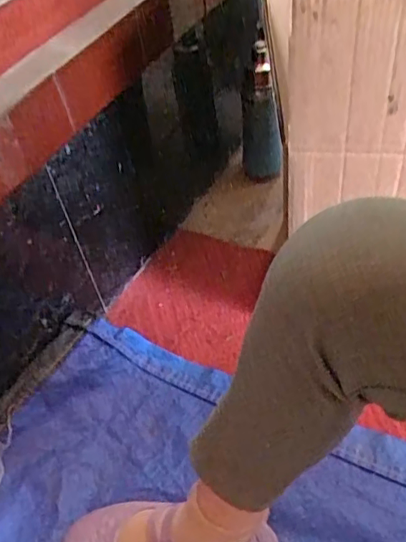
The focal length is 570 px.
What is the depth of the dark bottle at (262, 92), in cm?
102.5
